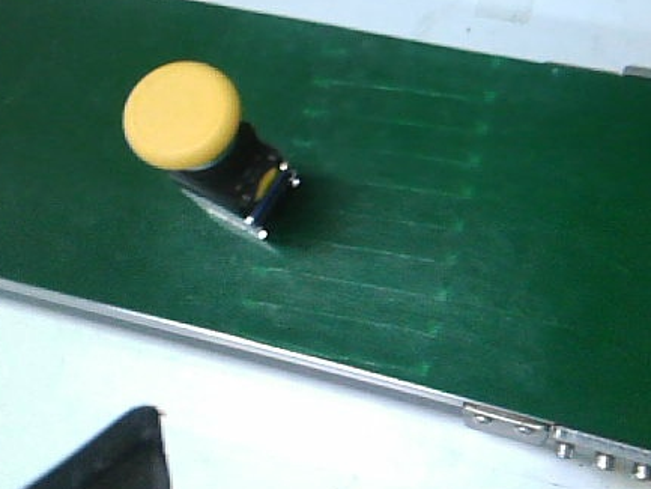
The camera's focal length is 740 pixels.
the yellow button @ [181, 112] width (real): 3.7 cm
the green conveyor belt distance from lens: 29.1 cm
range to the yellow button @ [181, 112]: 24.0 cm
